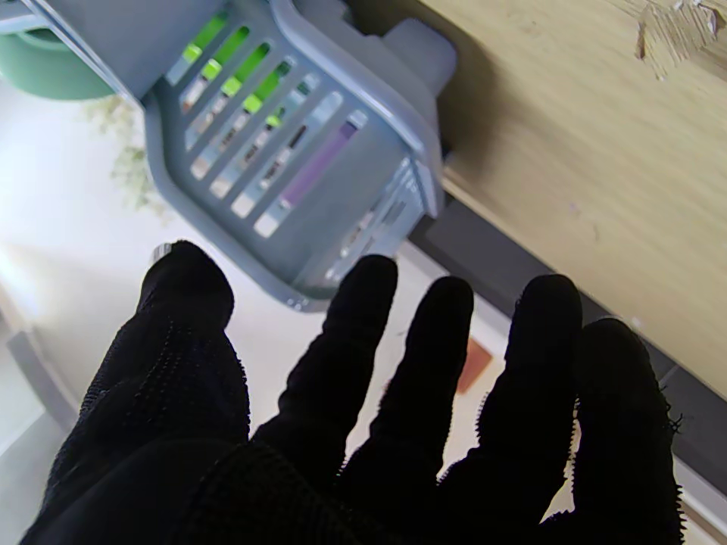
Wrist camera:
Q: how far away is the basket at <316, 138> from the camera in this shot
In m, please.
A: Somewhere near 0.261 m.
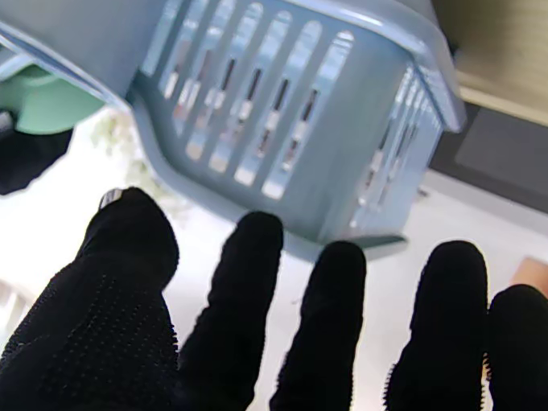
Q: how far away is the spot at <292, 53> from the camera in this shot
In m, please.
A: Somewhere near 0.262 m.
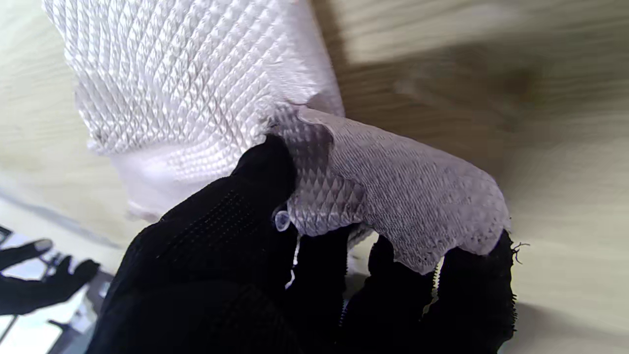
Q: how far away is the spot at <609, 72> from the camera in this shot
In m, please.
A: Somewhere near 0.061 m.
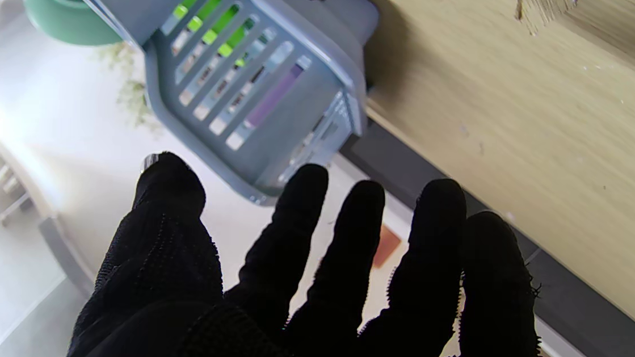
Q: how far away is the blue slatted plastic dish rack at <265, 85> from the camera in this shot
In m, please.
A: Somewhere near 0.261 m.
